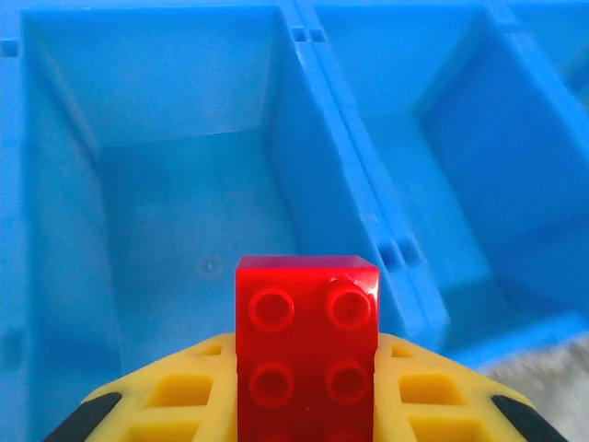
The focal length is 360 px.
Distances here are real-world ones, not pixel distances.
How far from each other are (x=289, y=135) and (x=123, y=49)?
0.111 meters

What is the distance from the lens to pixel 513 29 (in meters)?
0.249

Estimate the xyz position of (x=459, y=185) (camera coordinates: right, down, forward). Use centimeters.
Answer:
(13.8, -3.1, 30.8)

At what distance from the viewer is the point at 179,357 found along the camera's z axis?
7.7 cm

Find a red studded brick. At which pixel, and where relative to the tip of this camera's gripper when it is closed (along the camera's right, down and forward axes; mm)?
(306, 342), offset (0, -9, -16)

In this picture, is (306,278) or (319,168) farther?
(319,168)

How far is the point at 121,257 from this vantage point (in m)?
0.239

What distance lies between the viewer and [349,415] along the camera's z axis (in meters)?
0.077

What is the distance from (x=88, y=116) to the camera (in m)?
0.237

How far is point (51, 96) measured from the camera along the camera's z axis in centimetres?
19.0

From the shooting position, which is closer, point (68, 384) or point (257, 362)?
point (257, 362)

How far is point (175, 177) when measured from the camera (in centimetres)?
27.3

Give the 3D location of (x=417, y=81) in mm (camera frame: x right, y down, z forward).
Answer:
(101, -120, 308)

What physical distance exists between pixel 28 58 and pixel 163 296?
147 millimetres

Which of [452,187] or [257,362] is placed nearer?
[257,362]

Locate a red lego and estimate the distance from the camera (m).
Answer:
(306, 318), 0.077 m

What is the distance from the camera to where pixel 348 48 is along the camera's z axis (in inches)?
10.10

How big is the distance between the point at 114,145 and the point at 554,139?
0.303 metres

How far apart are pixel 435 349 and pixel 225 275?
0.146 m
